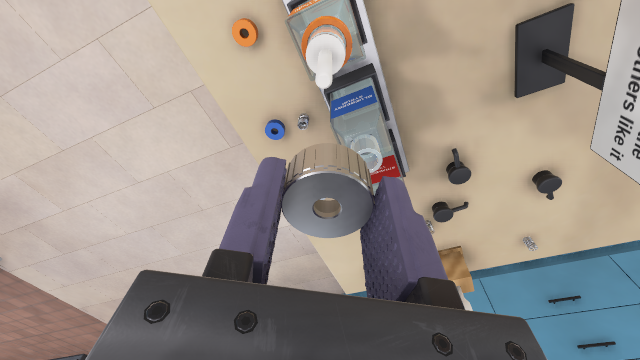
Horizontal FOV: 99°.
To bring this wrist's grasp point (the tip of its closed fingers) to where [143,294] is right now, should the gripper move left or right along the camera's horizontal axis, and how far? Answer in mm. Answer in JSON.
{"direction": "left", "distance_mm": 40}

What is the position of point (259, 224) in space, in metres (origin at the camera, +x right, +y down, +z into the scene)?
(-0.019, 0.014, 0.086)

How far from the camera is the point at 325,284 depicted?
209.1cm

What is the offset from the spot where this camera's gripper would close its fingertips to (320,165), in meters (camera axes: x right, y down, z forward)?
(-0.003, -0.015, -0.016)

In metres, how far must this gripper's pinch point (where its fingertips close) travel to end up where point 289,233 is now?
1.651

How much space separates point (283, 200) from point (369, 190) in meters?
0.038

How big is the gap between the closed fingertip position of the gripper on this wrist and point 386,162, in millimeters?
265

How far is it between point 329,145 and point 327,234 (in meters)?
0.044

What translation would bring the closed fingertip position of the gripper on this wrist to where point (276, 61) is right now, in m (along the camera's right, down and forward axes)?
(-0.063, -0.171, 0.245)

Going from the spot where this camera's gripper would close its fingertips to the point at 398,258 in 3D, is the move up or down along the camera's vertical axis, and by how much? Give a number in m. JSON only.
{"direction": "down", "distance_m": 0.017}

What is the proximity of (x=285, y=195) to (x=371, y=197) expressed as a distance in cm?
3.7

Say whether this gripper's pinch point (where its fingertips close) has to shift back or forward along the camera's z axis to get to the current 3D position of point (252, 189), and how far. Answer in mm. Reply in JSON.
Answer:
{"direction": "back", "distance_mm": 33}

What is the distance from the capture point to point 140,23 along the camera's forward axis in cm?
102.3

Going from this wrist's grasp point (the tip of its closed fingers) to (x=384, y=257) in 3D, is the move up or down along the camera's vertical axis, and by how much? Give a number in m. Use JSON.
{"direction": "down", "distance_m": 0.020}

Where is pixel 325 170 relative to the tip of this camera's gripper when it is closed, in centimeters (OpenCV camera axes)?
(-0.1, -1.3, -1.9)

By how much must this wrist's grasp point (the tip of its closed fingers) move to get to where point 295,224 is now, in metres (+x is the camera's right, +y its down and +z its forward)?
(-0.015, 0.012, 0.000)

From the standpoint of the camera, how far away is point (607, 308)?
1437 millimetres

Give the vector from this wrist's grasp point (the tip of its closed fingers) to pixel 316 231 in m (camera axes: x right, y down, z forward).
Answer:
(-0.005, 0.016, 0.003)

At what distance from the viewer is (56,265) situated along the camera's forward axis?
2.045 meters

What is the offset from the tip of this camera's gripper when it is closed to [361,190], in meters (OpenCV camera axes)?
(0.014, -0.004, -0.014)
